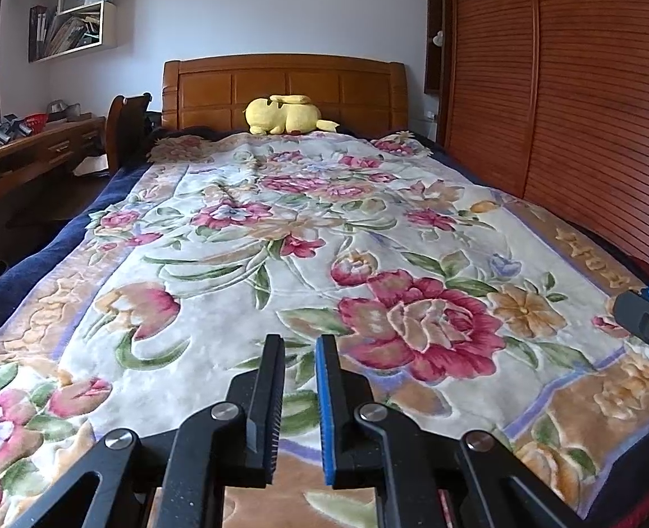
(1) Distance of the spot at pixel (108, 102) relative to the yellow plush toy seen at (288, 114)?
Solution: About 115.0 centimetres.
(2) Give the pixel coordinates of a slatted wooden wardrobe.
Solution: (563, 52)
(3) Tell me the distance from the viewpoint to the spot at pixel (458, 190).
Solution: About 99.8 centimetres.
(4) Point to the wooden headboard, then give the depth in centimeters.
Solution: (281, 81), 173.0 centimetres
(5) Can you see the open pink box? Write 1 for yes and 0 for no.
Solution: 0
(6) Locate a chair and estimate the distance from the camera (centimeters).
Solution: (127, 119), 115.5 centimetres
